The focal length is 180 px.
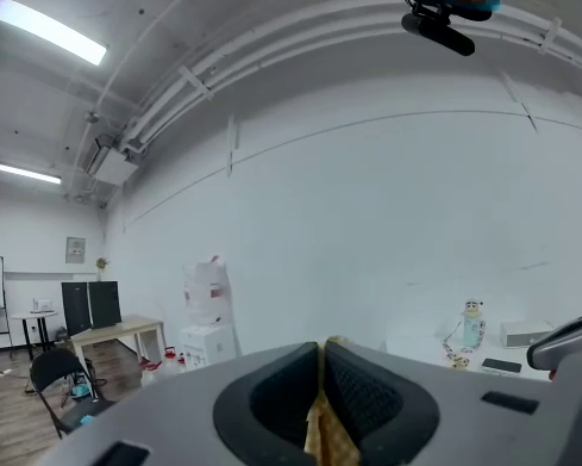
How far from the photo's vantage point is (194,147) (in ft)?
6.368

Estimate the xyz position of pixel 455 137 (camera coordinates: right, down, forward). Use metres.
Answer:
(1.010, -0.654, 0.816)

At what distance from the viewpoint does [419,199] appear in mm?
874

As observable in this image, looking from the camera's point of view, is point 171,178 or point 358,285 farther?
point 171,178

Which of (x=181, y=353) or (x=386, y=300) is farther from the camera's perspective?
(x=181, y=353)

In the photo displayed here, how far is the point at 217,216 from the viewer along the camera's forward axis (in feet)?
5.068

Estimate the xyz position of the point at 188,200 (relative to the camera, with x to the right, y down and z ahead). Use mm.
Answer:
(-1058, -345, 1790)

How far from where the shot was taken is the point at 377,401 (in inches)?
2.18

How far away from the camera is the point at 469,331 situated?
0.503m

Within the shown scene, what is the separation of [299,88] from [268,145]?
0.645m

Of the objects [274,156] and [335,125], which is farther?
[274,156]

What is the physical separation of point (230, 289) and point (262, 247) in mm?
442

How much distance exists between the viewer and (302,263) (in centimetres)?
112.6

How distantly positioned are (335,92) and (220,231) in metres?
1.469

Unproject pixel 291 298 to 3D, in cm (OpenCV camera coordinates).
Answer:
(-0.7, 42.5, 112.5)

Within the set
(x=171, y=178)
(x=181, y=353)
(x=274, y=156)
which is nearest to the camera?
(x=274, y=156)

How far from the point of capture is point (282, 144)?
4.461 feet

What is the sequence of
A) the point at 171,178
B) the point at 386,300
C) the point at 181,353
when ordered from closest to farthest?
the point at 386,300 → the point at 181,353 → the point at 171,178

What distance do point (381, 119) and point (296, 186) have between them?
0.752 m

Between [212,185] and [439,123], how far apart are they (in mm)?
1870

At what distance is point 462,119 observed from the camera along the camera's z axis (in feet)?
2.631

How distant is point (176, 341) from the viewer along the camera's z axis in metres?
1.644

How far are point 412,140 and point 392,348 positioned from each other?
1.243 meters
